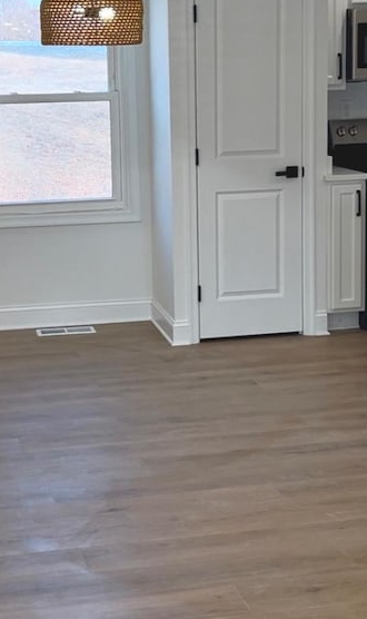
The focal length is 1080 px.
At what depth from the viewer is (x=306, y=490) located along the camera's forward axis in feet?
13.2

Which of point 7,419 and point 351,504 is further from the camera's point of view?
point 7,419

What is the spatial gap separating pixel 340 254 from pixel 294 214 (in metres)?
0.36

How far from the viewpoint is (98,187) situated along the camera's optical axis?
6.43m

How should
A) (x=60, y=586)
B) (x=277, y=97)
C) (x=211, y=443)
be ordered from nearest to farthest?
(x=60, y=586), (x=211, y=443), (x=277, y=97)

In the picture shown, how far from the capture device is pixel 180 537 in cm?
364

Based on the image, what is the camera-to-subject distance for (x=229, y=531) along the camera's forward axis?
12.1 feet

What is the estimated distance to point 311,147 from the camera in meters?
6.02

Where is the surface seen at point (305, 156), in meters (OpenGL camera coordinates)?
(0.68, 0.85, -6.03)

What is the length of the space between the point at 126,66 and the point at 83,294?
4.53 feet

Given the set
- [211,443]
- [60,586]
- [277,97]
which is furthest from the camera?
[277,97]

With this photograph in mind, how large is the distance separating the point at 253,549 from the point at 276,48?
319 centimetres

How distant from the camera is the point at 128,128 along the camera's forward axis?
6.35 metres

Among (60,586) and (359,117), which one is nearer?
(60,586)

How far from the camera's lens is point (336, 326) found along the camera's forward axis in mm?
6338

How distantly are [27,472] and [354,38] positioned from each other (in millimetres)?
3298

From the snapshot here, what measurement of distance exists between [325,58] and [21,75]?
174cm

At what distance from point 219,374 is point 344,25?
2.20 meters

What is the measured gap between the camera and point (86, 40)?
4608mm

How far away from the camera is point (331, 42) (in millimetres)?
6173

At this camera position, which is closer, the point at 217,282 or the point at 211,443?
the point at 211,443

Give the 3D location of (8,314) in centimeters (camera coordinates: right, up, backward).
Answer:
(-104, -3, -641)

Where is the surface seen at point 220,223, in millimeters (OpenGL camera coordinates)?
(207, 479, -6003)
